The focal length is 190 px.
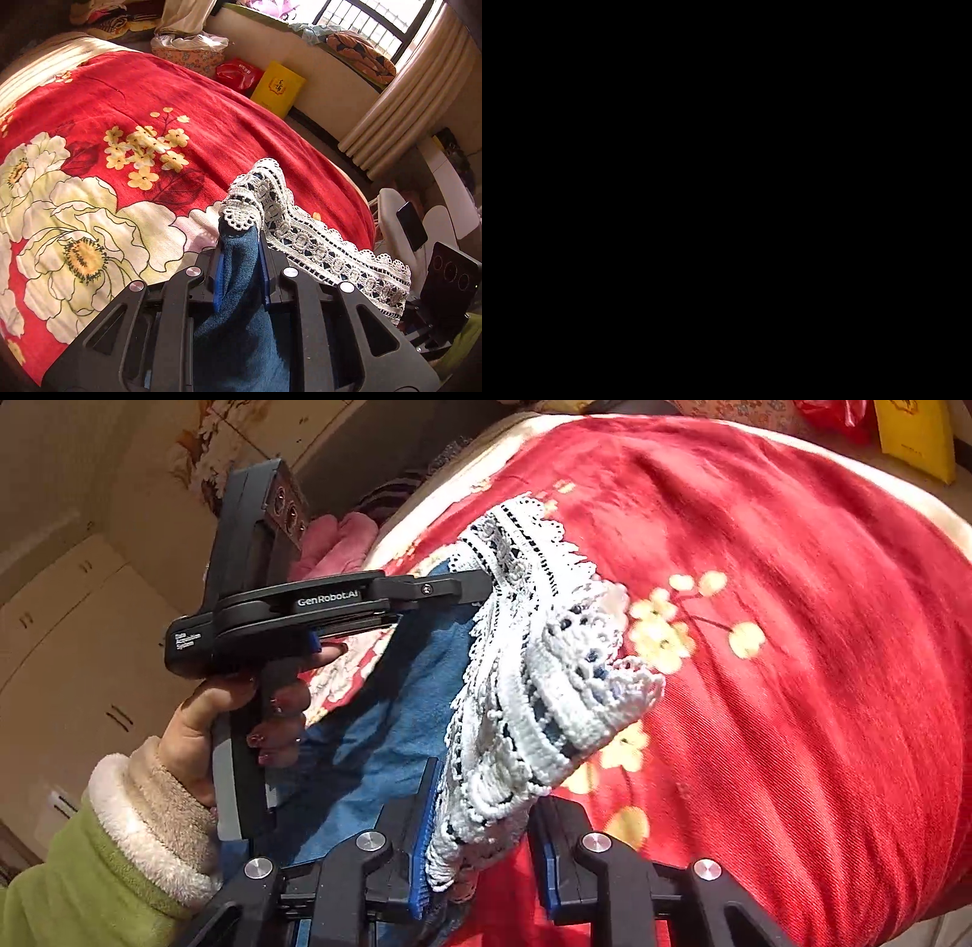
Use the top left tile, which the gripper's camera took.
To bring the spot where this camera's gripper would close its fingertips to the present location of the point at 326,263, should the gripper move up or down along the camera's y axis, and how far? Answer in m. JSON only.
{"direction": "down", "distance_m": 0.023}

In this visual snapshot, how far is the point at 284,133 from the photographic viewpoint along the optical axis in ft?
0.856

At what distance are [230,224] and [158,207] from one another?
76 mm

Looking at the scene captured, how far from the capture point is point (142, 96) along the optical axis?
208 mm

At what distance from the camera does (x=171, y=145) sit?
0.178 metres

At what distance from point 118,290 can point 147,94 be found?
241 mm

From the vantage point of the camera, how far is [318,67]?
101.7 centimetres

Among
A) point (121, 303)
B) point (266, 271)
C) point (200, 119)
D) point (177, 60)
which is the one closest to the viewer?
point (121, 303)

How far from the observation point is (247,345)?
0.072 meters

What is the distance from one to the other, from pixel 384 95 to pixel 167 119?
1267mm

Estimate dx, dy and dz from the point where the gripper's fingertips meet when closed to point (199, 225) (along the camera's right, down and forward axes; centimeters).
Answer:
(-3.3, -0.8, 1.8)

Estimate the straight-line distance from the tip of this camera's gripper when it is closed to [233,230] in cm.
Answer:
3.4

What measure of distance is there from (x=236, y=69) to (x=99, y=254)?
142.7 centimetres

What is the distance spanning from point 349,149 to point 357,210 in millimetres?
1144

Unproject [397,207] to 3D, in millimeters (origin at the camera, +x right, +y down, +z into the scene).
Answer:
(507, 49, 440)

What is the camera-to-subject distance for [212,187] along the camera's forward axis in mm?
171

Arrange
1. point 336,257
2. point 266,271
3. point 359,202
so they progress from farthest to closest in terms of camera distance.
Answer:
point 359,202 > point 336,257 > point 266,271

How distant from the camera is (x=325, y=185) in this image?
0.236m

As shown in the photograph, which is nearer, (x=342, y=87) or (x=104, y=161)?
(x=104, y=161)

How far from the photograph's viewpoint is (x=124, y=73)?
229 mm

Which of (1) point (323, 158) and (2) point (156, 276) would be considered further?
(1) point (323, 158)

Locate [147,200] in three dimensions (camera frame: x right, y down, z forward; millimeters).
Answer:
(-79, 7, 144)

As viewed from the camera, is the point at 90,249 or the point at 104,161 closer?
the point at 90,249

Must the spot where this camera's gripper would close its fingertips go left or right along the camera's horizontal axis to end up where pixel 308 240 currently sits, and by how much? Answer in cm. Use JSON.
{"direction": "right", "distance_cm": 5.5}

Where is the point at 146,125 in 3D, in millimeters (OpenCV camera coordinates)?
(-106, -77, 182)

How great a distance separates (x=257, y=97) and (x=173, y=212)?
4.201ft

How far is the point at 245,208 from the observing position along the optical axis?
109mm
